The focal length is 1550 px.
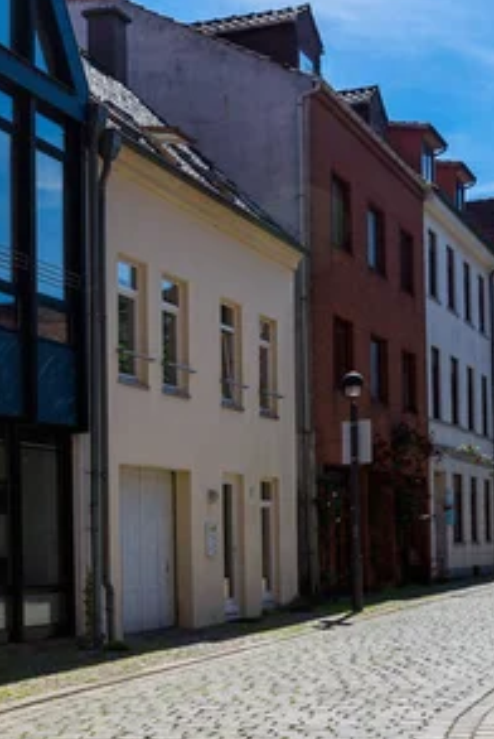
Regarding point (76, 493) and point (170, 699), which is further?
point (76, 493)

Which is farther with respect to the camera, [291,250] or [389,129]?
[389,129]

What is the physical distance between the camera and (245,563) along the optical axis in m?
23.0

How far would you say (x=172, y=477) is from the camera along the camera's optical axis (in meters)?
20.8

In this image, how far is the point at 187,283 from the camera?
2115 centimetres

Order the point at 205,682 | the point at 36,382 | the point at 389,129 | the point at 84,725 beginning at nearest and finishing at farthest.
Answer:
the point at 84,725
the point at 205,682
the point at 36,382
the point at 389,129

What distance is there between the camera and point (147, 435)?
19.4 m

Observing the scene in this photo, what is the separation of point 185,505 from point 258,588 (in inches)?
128

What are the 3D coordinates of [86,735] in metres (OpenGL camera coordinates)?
(-1.01, -2.32, -9.94)

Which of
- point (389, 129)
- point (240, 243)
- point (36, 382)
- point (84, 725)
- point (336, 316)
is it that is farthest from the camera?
point (389, 129)

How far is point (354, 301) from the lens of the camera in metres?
29.6

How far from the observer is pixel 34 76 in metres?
16.7

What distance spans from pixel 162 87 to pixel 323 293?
188 inches

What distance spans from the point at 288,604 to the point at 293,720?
14299 mm

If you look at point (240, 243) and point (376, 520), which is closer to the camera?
point (240, 243)

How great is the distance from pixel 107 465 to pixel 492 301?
2978 centimetres

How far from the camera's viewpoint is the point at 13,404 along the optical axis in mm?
15940

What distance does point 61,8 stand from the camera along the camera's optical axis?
17.4 metres

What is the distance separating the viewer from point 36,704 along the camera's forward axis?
38.1 feet

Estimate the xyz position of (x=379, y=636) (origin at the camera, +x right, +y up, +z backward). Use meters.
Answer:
(1.56, -3.15, -18.28)

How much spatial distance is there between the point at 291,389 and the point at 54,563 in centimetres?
922

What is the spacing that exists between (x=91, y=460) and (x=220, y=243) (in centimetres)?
586

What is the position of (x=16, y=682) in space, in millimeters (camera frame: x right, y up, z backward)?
(-1944, -2639, -13251)
